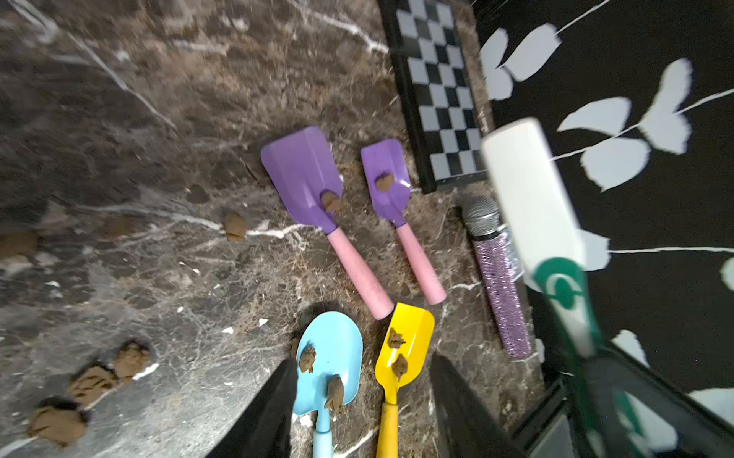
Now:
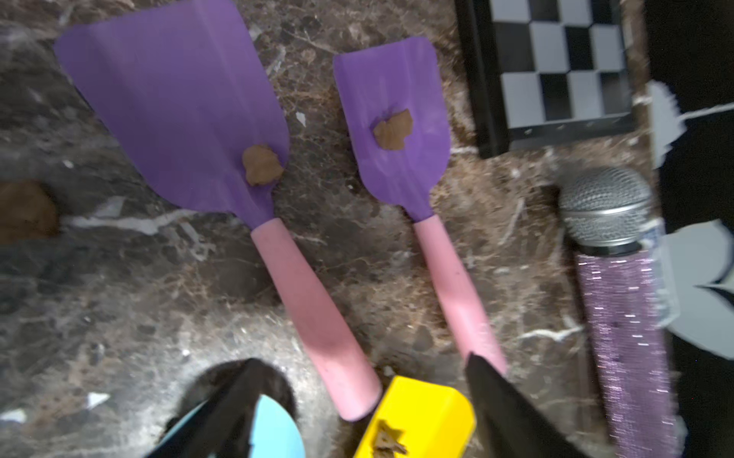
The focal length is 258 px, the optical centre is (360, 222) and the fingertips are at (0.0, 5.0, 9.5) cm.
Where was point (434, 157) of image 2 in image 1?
[403, 194]
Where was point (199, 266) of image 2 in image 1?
[302, 253]
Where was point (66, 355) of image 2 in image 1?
[249, 299]
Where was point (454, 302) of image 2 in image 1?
[419, 266]
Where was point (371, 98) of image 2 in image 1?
[375, 167]
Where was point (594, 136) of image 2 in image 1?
[475, 181]
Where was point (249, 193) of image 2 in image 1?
[325, 215]
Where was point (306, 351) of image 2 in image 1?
[353, 295]
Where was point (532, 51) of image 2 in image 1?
[441, 143]
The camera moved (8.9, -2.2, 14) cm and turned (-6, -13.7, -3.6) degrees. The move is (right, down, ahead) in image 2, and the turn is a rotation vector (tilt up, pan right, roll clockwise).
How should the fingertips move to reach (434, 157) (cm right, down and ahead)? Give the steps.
Match in image 1: (403, 194)
Lens distortion: small
With the camera's turn undone = (403, 194) rotated by (6, 13.7, 3.6) degrees = (475, 168)
Disparity in x = 475 − 434 = 41 px
Pixels from centre = 475 − 360 = 115 px
Depth = (focal length × move right − pixels from centre × move ahead) ÷ disparity = (258 × 8.9 − 115 × 14) ÷ 41 = (2296.2 − 1610) ÷ 41 = 686.2 ÷ 41 = 16.7 cm
Right of the camera ≈ 4.8 cm
Down from the camera ≈ -4.0 cm
Offset = (right, down, depth) − fingertips = (4.8, -4.0, 16.7) − (0.0, 5.0, 9.5) = (4.8, -9.0, 7.2) cm
If I closed now, would that point be between the fingertips? no
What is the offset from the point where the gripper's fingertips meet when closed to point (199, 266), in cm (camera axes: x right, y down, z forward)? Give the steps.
Match in image 1: (302, 253)
Lens distortion: small
With the camera's turn undone = (302, 253) rotated by (6, 13.7, 3.6) degrees = (364, 224)
Disparity in x = 364 − 199 = 165 px
Pixels from centre = 364 − 360 = 4 px
Depth = (focal length × move right − pixels from centre × move ahead) ÷ disparity = (258 × 8.9 − 4 × 14) ÷ 165 = (2296.2 − 56) ÷ 165 = 2240.2 ÷ 165 = 13.6 cm
Right of the camera = (x − centre x) × depth ÷ focal length = (199 − 360) × 13.6 ÷ 258 = -8.5 cm
Down from the camera = (y − centre y) × depth ÷ focal length = (266 − 222) × 13.6 ÷ 258 = 2.3 cm
Offset = (right, down, depth) − fingertips = (-8.5, 2.3, 13.6) − (0.0, 5.0, 9.5) = (-8.5, -2.7, 4.1) cm
If I closed now, would that point be between the fingertips? no
